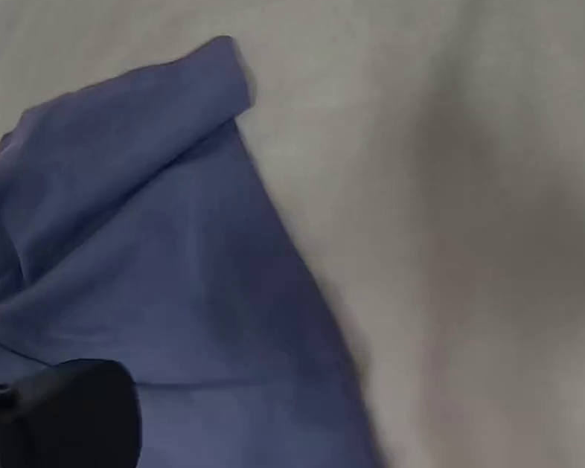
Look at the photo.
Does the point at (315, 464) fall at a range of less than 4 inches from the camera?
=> nope
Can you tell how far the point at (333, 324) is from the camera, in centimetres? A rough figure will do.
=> About 15 centimetres.
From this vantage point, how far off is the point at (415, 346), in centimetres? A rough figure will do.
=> It's about 14 centimetres away.
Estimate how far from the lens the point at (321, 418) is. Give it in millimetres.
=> About 144 millimetres.
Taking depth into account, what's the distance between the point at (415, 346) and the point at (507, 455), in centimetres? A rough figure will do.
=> Roughly 5 centimetres.
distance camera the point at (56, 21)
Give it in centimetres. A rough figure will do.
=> I'd say 28 centimetres.
